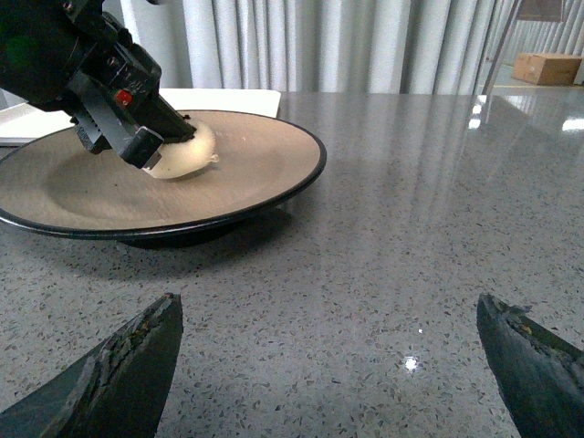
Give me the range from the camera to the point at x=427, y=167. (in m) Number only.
0.381
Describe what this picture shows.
A black mechanical gripper holds a pale, rounded, bun-like item over a tan dish with a black rim on a speckled grey surface.
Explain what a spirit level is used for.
A spirit level is used to check whether a surface is perfectly horizontal or vertical.
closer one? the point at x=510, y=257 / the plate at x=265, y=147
point at x=510, y=257
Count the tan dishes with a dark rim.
One
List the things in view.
Black gripper parts, pale bun-like item, tan dish, white flat object, brown box, speckled grey tabletop
